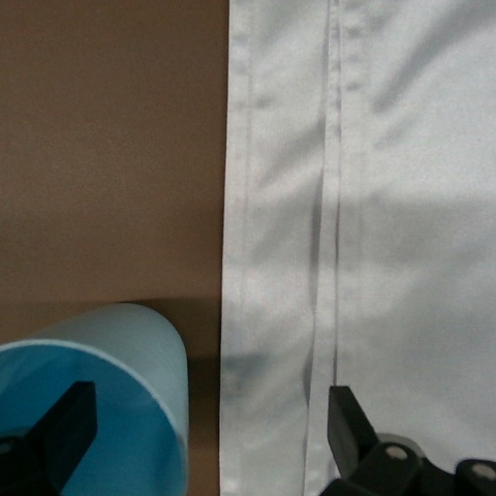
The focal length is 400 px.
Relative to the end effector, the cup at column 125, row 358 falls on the left.
